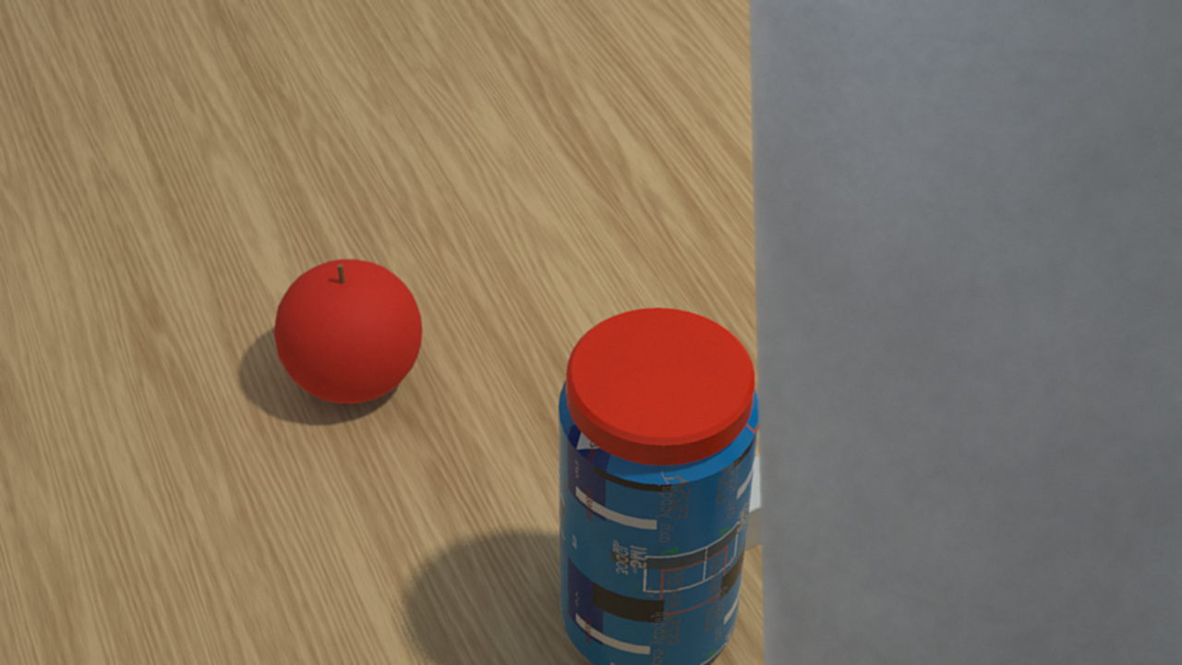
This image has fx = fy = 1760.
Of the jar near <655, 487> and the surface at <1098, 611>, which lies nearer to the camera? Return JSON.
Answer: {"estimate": "surface at <1098, 611>"}
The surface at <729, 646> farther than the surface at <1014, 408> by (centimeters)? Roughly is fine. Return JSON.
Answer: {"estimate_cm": 55}
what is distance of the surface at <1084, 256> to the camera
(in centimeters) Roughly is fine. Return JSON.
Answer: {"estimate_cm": 18}
